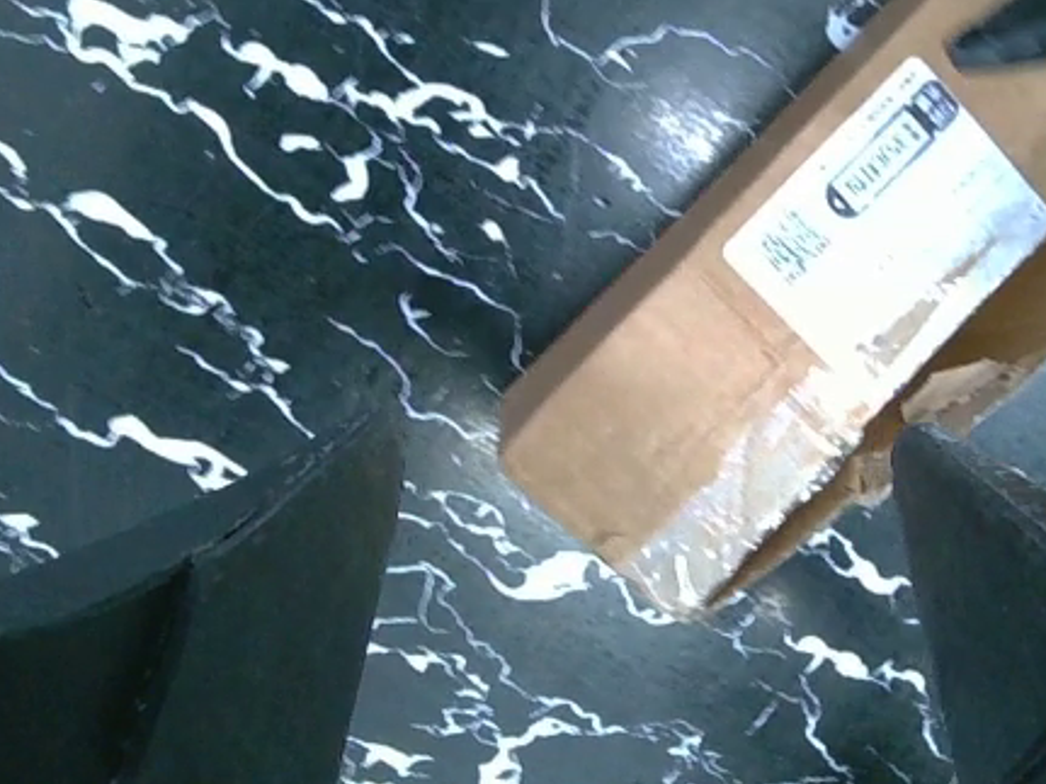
**What depth would a depth sensor at the camera report for the box near (879, 268)? A rough figure will do.**
0.26m

**I need the width of the white paper shipping label near (906, 219). A rough figure will do.**
0.08m

**Say the depth of the white paper shipping label near (906, 219). A rough figure will do.**
0.26m

